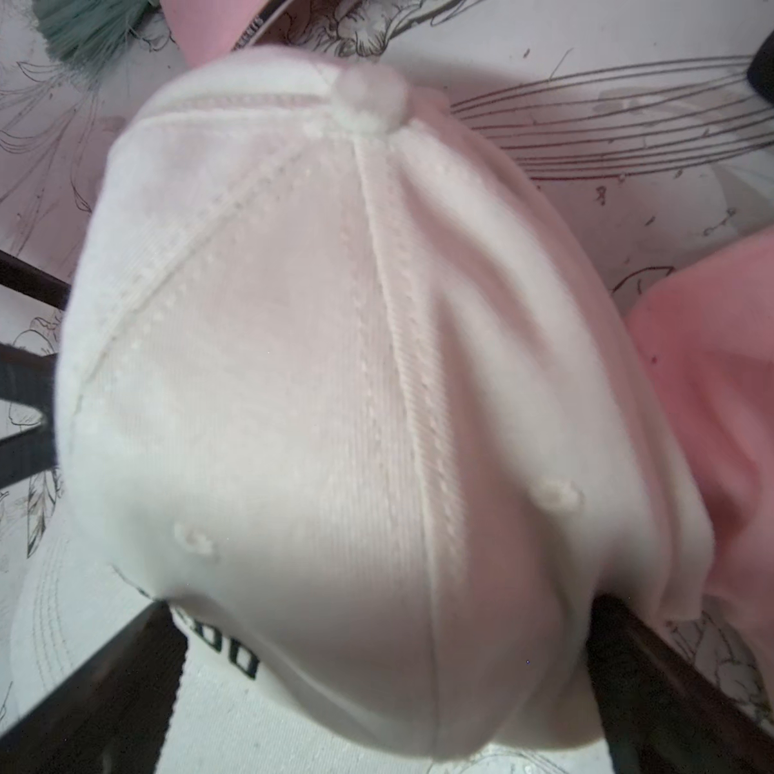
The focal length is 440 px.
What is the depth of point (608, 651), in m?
0.08
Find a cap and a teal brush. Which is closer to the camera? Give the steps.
Cap: at (372, 458), depth ≈ 6.6 cm
Teal brush: at (88, 30), depth ≈ 22.9 cm
Comparison: 6.6 < 22.9
Answer: cap
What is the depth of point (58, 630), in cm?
20.7
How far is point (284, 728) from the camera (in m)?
0.16
